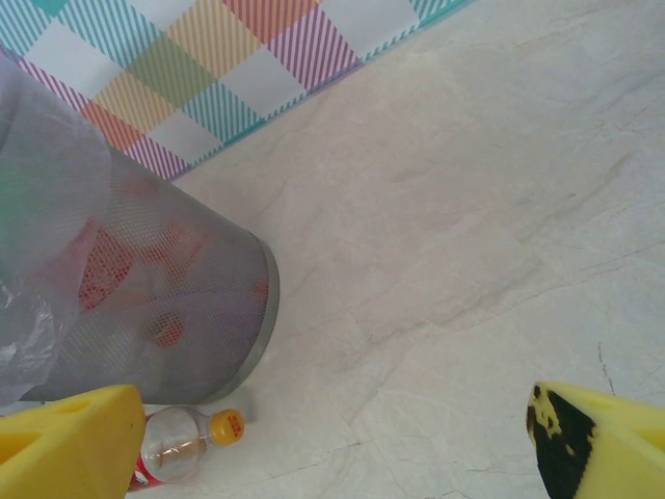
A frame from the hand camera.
Query: Determine the physical width of the orange cap at (227, 423).
A: 6.5 cm
B: 29.9 cm
C: 13.9 cm
D: 3.0 cm
Result: D: 3.0 cm
Query: Estimate how far from the lens the orange cap at (227, 423) is.
A: 18.4 cm
B: 73.4 cm
C: 36.7 cm
Result: C: 36.7 cm
